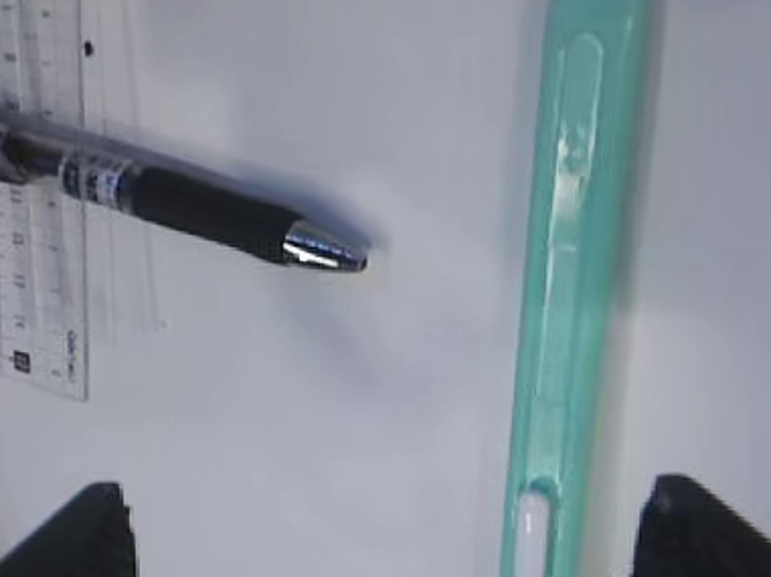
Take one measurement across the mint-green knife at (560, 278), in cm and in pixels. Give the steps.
Physical span ≈ 1.8 cm
Edge pixels: (525, 274), (622, 286)
Apparent span = √((622 − 525)² + (286 − 274)²) = 98 px
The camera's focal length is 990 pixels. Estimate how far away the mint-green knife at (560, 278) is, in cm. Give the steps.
Distance = focal length × physical span / apparent span = 990 × 1.8 / 98 = 18.2 cm
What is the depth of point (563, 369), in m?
0.180
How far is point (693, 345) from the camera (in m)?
0.177
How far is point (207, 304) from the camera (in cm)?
23.0
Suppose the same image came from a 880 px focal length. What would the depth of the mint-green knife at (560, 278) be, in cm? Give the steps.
Distance = focal length × physical span / apparent span = 880 × 1.8 / 98 = 16.2 cm
